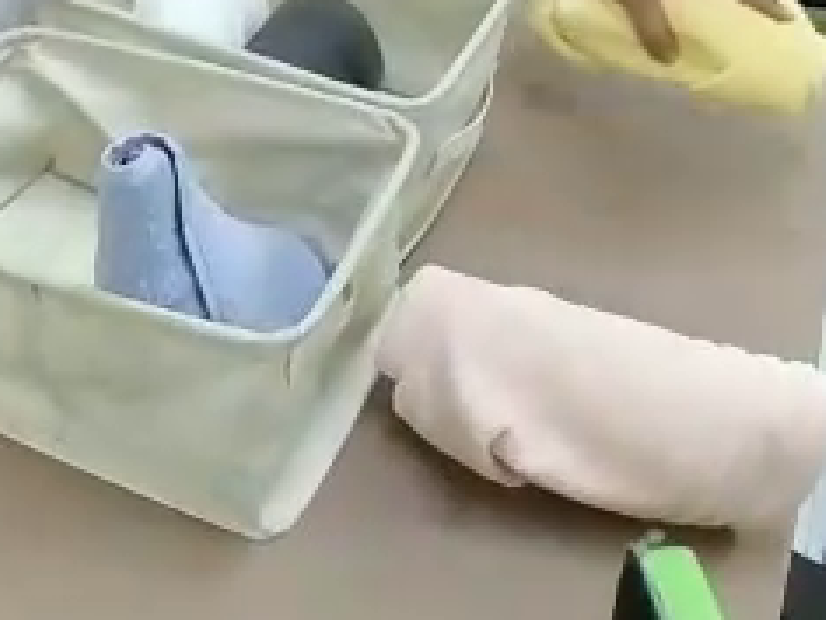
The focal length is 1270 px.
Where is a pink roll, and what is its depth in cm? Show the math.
Position in the image: (610, 397)
Opposite edges: (577, 502), (627, 319)
Apparent size = sqrt((627 - 577)^2 + (502 - 319)^2) = 190 px
Real size ≈ 10.1 cm
Distance from the camera = focal length * real size / apparent size = 1270 * 10.1 / 190 = 67.5 cm
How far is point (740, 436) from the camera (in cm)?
62.1
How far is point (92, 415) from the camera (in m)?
0.650
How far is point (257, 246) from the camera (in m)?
0.686
